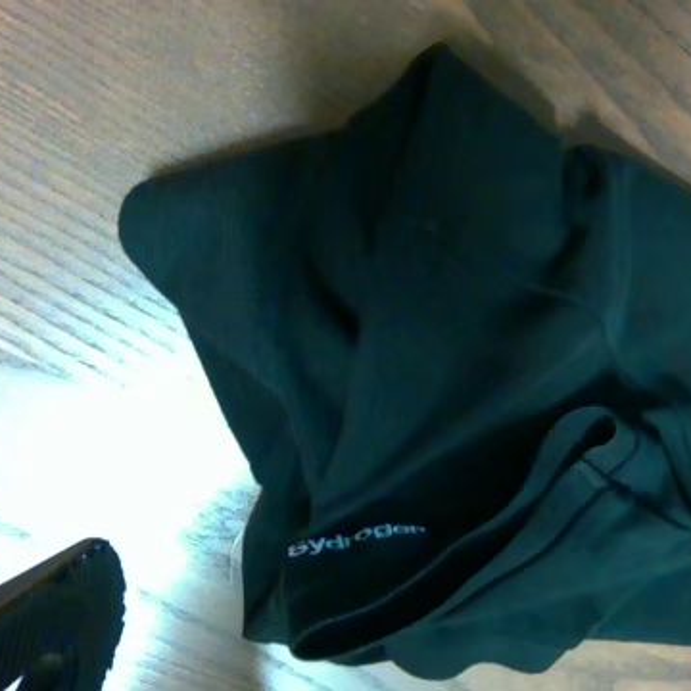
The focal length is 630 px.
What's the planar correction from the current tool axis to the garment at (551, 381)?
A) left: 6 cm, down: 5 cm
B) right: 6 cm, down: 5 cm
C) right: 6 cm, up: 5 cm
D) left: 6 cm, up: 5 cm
B
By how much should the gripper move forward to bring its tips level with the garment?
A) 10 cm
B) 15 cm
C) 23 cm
B
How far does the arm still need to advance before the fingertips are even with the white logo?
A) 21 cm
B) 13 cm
B
